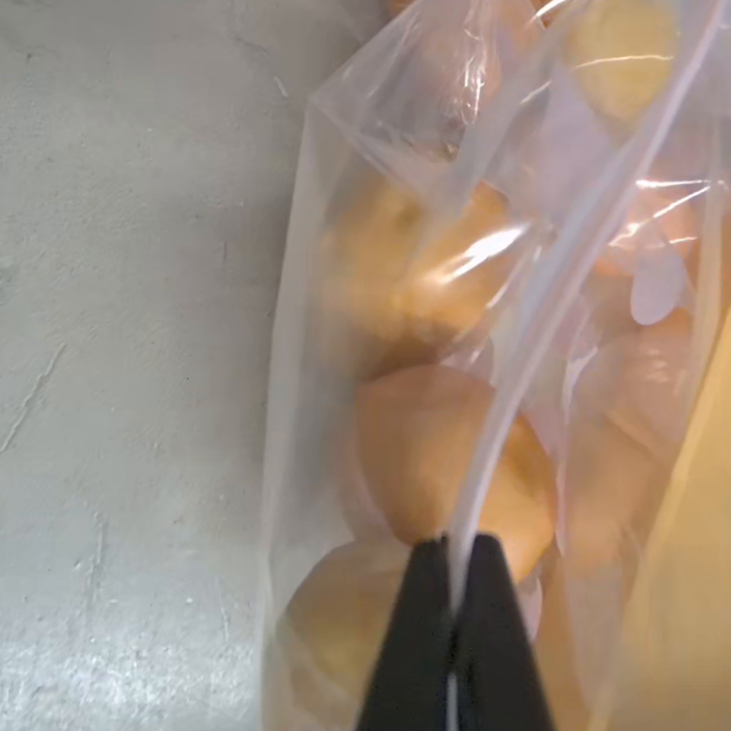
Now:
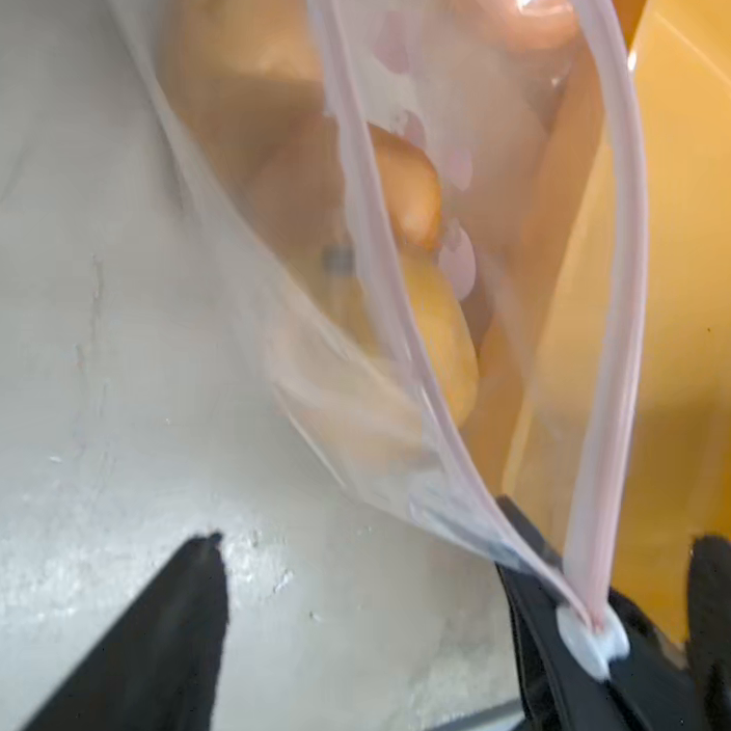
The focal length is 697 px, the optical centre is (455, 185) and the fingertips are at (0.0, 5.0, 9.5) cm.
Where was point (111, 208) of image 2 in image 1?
[126, 452]
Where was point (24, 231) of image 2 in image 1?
[26, 484]
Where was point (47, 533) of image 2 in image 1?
out of view
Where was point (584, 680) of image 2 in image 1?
out of view
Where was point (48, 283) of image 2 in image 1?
[44, 546]
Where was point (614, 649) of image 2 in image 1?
out of view
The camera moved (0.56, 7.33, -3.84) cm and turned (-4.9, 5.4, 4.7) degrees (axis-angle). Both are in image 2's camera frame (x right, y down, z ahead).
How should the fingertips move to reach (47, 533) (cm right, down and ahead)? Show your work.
In image 1: out of view, so can't triangulate
Depth by eye ≈ 27.1 cm
Right of the camera ≈ -15.9 cm
Down from the camera ≈ 12.7 cm
Offset = (right, down, depth) − fingertips = (-15.9, 12.7, 27.1) − (0.0, 5.0, 9.5) = (-15.9, 7.7, 17.6) cm
Between the fingers? no
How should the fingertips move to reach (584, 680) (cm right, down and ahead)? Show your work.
In image 1: out of view, so can't triangulate
Depth by eye ≈ 16.9 cm
Right of the camera ≈ 3.2 cm
Down from the camera ≈ 11.3 cm
Offset = (right, down, depth) − fingertips = (3.2, 11.3, 16.9) − (0.0, 5.0, 9.5) = (3.2, 6.3, 7.4) cm
Between the fingers? no
